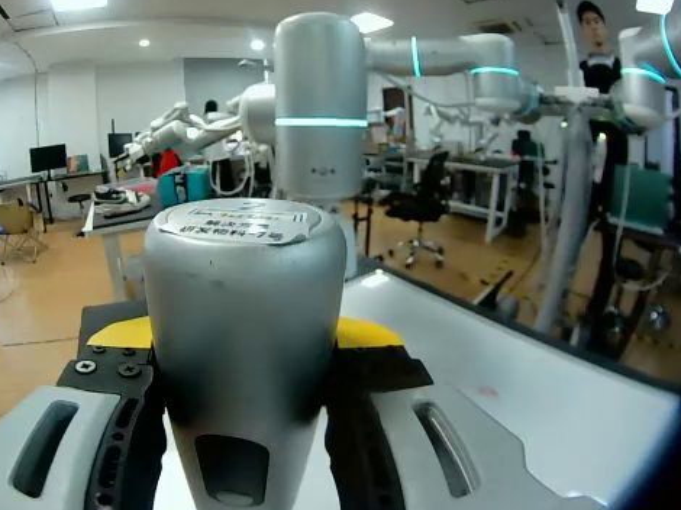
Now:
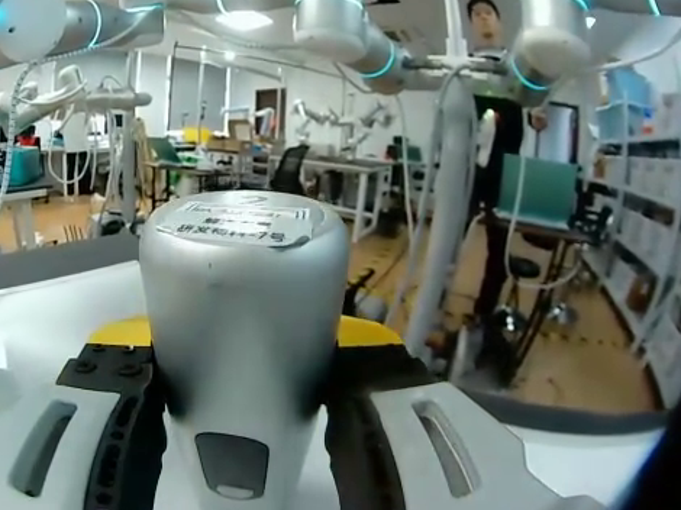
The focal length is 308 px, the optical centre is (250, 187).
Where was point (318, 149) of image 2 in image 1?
[451, 150]
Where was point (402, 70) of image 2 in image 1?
[538, 106]
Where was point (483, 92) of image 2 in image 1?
[596, 117]
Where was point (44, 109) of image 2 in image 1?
[220, 134]
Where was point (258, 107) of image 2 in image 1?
[387, 107]
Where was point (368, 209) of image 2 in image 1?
[499, 208]
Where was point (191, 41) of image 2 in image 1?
hidden
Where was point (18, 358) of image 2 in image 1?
hidden
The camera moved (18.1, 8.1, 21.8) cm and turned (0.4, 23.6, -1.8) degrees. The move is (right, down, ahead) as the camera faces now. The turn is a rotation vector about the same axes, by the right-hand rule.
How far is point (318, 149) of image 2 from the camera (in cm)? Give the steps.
In image 1: (451, 150)
Lens distortion: too large to triangulate
Depth ~ 374.9 cm
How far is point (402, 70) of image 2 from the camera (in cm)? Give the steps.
In image 1: (538, 106)
Lens distortion: too large to triangulate
Depth ~ 67.3 cm
